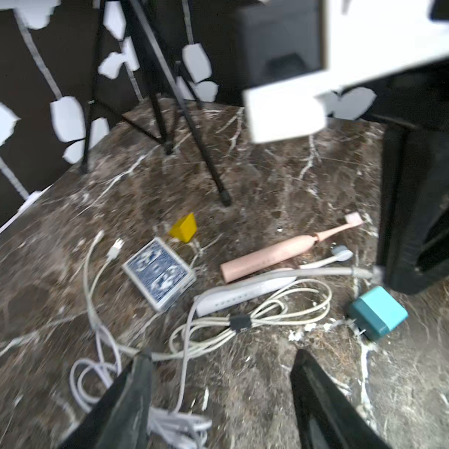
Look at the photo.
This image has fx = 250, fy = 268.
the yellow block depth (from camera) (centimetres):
38.3
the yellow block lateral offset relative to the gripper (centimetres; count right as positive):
-4.9
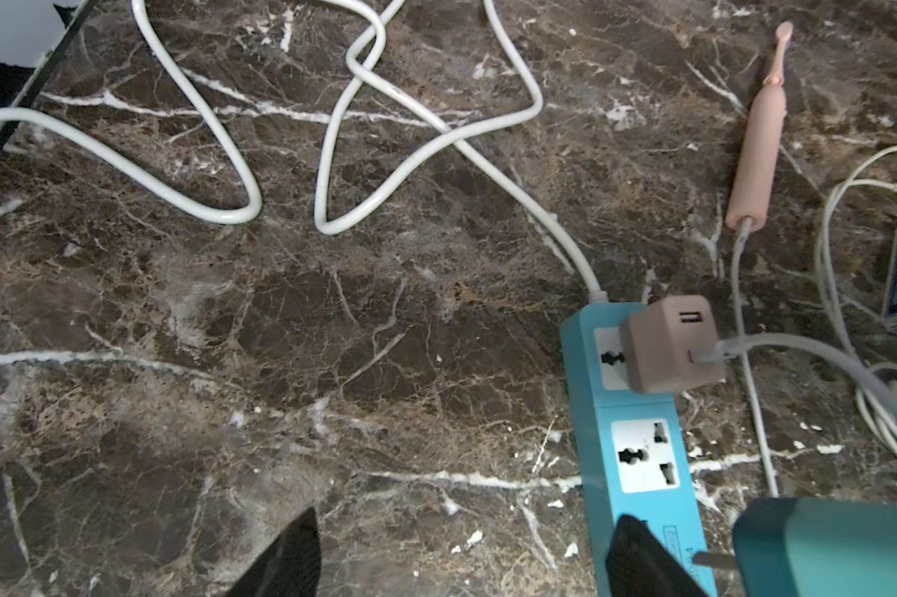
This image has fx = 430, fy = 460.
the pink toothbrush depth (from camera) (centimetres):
33.5
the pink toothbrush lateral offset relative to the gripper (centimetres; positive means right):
23.6
